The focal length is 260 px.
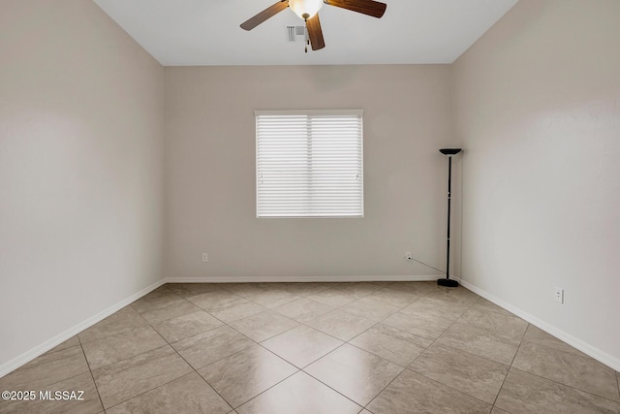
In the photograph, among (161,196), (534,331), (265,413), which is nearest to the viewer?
(265,413)

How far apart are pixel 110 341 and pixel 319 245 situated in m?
2.40

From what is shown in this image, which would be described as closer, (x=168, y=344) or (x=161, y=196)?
(x=168, y=344)

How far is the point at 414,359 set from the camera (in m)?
1.86

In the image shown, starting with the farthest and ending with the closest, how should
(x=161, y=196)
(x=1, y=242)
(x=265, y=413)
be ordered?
(x=161, y=196), (x=1, y=242), (x=265, y=413)

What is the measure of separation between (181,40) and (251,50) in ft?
2.65

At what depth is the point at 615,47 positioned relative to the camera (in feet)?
5.78

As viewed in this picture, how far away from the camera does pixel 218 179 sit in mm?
3609

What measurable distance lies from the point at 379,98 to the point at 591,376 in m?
3.37

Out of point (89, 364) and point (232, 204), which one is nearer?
point (89, 364)

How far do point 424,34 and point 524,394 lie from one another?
342cm

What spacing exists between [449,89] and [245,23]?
2.89 m

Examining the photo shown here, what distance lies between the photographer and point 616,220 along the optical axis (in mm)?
1770

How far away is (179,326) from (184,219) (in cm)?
164

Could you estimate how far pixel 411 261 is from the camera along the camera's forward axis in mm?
3639

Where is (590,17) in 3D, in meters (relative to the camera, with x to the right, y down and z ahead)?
(2.07, -1.39, 1.90)

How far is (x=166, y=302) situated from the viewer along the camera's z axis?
2.94 m

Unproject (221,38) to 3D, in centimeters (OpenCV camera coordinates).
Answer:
(-104, -197, 301)

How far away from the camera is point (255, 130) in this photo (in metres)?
3.60

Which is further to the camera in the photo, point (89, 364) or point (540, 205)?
point (540, 205)

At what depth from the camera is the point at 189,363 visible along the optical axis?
6.01 ft

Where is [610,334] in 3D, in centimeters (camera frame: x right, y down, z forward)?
(210, 89, 180)

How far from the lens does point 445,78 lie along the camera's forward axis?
3.62m
